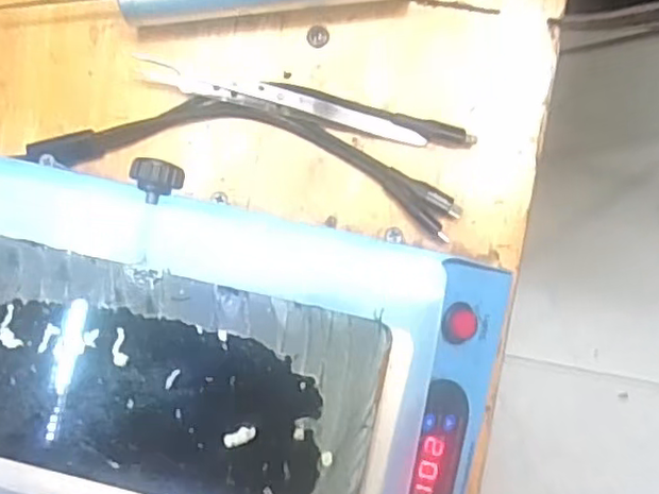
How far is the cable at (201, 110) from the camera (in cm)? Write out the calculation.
Opposite edges: (53, 137), (458, 216)
Real size parallel to the image plane ≈ 20.7 cm
Apparent size = √((458 − 53)² + (216 − 137)²) = 413 px
Focal length ≈ 680 px
Distance = focal length × real size ÷ apparent size = 680 × 20.7 ÷ 413 = 34.1 cm
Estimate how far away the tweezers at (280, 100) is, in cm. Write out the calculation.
Opposite edges: (139, 70), (424, 137)
Real size parallel to the image plane ≈ 14.7 cm
Apparent size = √((424 − 139)² + (137 − 70)²) = 293 px
Distance = focal length × real size ÷ apparent size = 680 × 14.7 ÷ 293 = 34.1 cm
